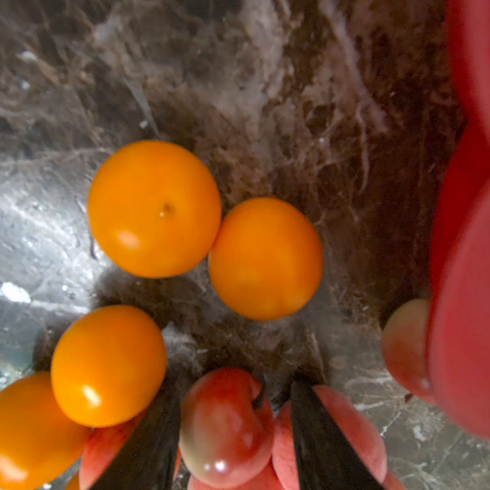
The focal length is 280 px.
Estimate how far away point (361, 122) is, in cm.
8.8
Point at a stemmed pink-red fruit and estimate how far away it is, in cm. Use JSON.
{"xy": [403, 342], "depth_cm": 10.1}
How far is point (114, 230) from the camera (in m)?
0.06
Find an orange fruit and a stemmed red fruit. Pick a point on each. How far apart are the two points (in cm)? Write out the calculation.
Orange fruit: at (155, 208), depth ≈ 5.9 cm
Stemmed red fruit: at (226, 436), depth ≈ 8.5 cm
Gap in the image plane ≈ 6.4 cm
Depth gap = 8.5 − 5.9 = 2.6 cm
Total distance = √(gap in the image plane² + depth gap²) = √(6.4² + 2.6²) = 6.9 cm
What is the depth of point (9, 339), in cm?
9.9
